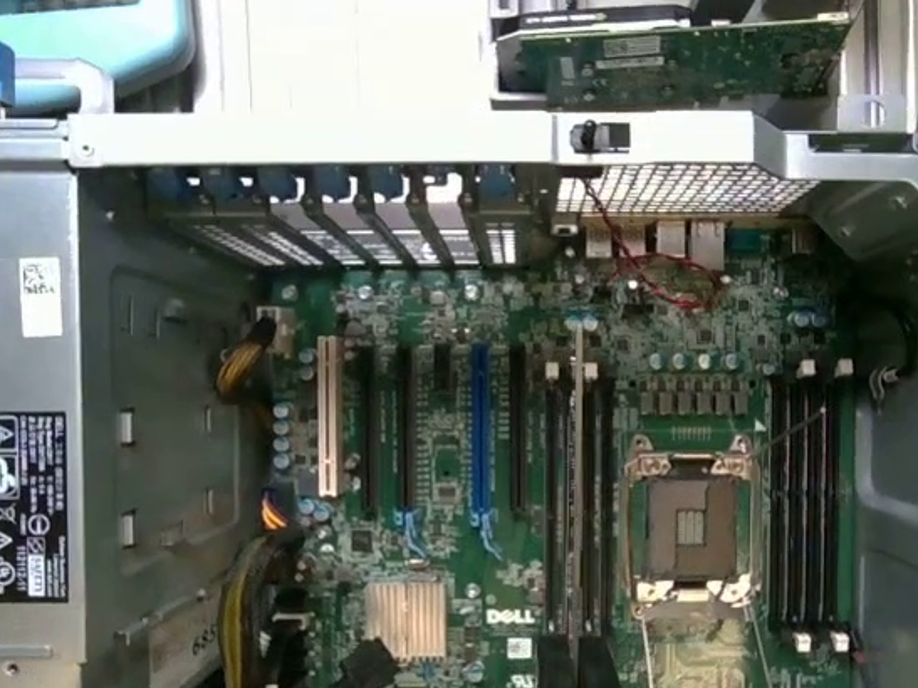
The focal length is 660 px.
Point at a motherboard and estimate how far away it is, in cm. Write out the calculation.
Pixel: (542, 448)
Opposite edges: (292, 495), (849, 476)
Apparent span = sqrt((849 - 292)^2 + (495 - 476)^2) = 557 px
Actual span: about 30.8 cm
Distance from the camera = focal length * actual span / apparent span = 660 * 30.8 / 557 = 36.5 cm
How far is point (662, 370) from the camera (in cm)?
36.5
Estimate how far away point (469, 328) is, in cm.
36.5
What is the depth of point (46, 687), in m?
0.221
